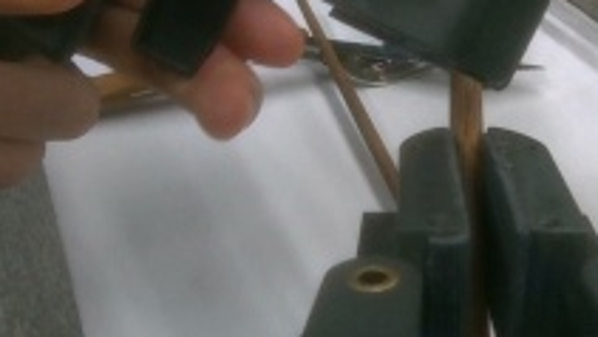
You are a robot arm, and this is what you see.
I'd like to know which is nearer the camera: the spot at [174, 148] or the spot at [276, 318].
The spot at [276, 318].
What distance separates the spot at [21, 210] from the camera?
117.9cm.
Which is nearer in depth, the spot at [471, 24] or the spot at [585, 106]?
The spot at [471, 24].
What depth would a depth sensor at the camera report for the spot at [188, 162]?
25.1cm.
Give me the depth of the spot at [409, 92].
26.0cm.
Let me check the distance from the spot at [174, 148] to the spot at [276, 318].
9.0cm.
